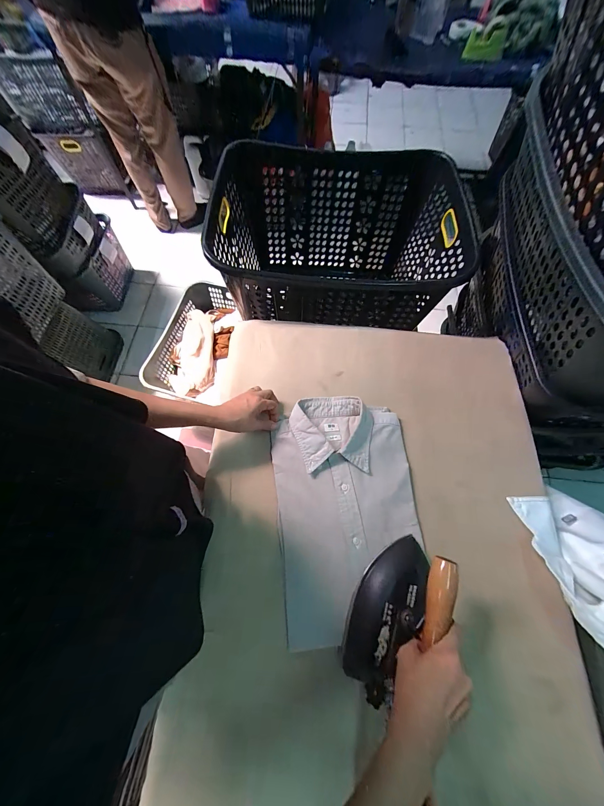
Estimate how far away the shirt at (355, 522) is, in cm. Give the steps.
Opposite edges: (316, 398), (337, 647)
Real span ≈ 40.8 cm
Span in the image = sqrt((337 - 316)^2 + (647 - 398)^2) = 250 px
Focal length ≈ 270 px
Distance from the camera = focal length * real span / span in the image = 270 * 40.8 / 250 = 44.1 cm
